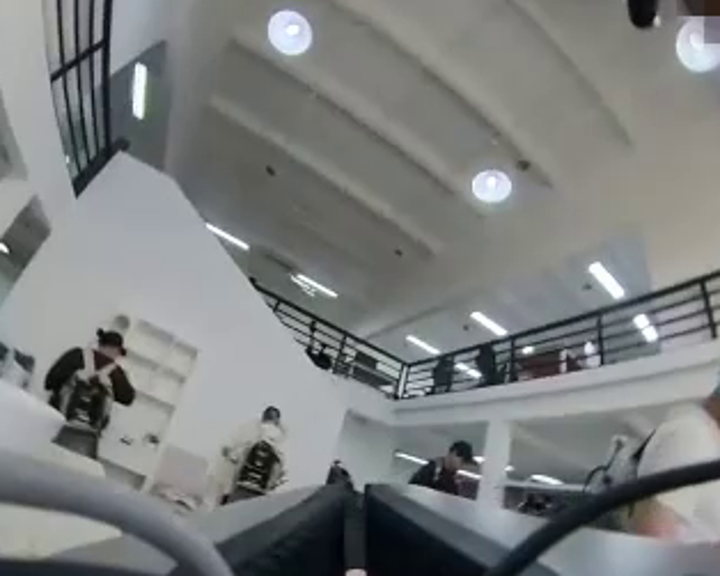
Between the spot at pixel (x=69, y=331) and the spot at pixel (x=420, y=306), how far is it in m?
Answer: Roughly 5.31m
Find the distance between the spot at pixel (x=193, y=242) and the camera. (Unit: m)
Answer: Roughly 3.78m
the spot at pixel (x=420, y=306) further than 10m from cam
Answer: No
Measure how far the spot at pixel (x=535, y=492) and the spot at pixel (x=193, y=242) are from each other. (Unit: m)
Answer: Roughly 5.00m
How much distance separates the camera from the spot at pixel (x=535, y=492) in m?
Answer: Roughly 3.45m
